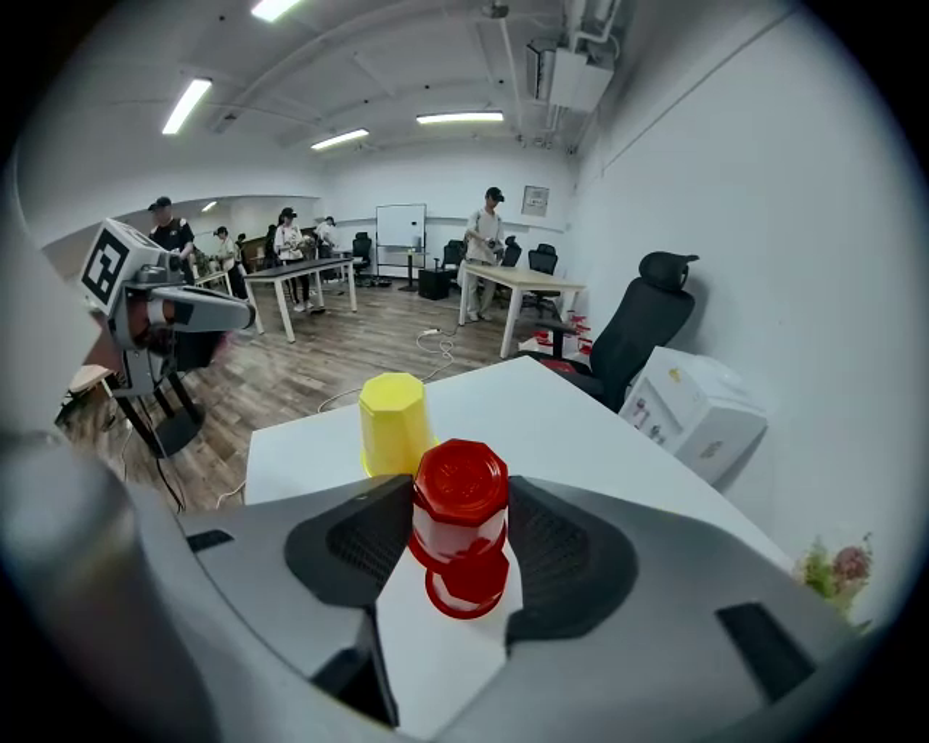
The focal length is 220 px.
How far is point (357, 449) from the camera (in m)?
0.283
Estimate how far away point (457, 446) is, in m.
0.107
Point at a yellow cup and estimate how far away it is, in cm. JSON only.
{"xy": [395, 424], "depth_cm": 13.7}
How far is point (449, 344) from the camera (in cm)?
230.3
